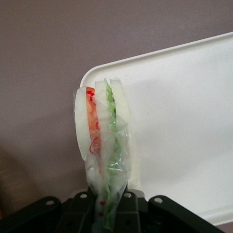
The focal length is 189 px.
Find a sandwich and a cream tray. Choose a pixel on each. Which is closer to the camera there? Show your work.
Sandwich: pixel (104, 133), depth: about 13.7 cm
Cream tray: pixel (209, 126), depth: about 27.3 cm
Comparison: 13.7 < 27.3
Answer: sandwich
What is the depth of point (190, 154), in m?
0.277
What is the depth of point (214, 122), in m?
0.273
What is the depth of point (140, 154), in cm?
27.4
